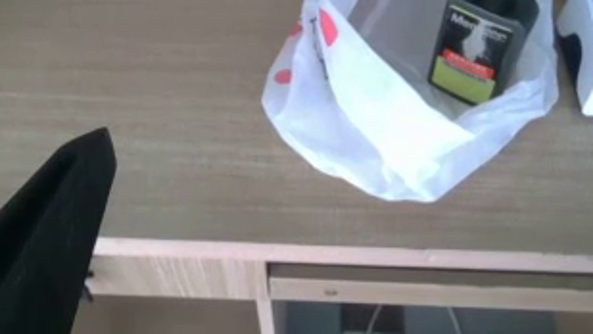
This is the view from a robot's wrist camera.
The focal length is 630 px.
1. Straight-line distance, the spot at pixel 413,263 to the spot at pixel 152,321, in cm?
About 65.7 centimeters
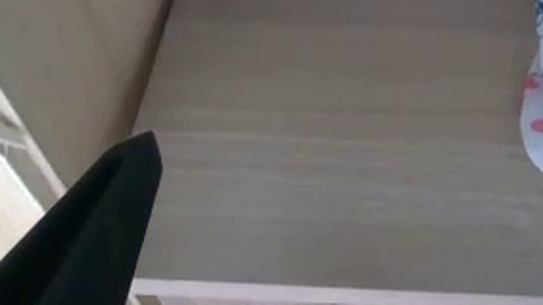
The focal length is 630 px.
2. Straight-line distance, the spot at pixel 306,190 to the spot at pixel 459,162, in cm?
About 12.1 centimeters
